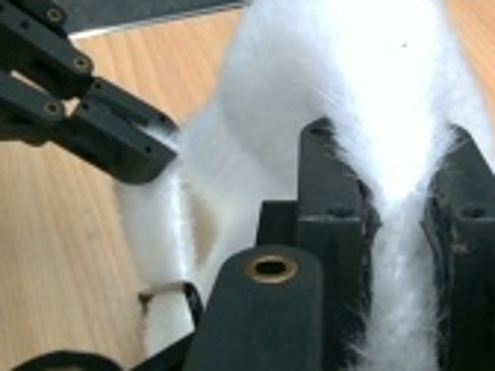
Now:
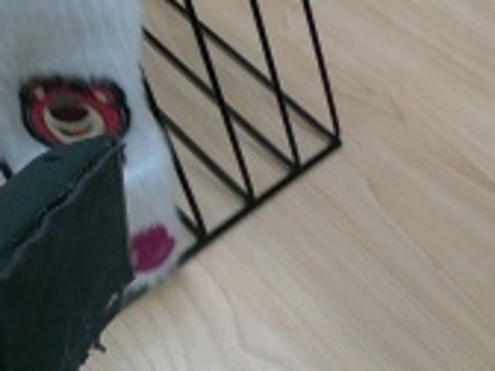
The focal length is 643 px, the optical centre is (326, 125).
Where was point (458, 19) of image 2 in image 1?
out of view
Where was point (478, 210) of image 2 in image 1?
out of view
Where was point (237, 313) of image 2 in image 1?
out of view
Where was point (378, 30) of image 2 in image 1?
out of view
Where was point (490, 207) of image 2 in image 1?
out of view
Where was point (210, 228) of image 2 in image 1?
out of view
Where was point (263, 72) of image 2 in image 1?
out of view
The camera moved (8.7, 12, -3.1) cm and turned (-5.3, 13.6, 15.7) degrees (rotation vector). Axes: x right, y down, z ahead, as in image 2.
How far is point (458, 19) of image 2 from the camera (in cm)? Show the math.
Match in image 1: out of view, so can't triangulate
Estimated depth ≈ 44.2 cm
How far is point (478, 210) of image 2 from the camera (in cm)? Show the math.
Match in image 1: out of view, so can't triangulate
Estimated depth ≈ 34.4 cm
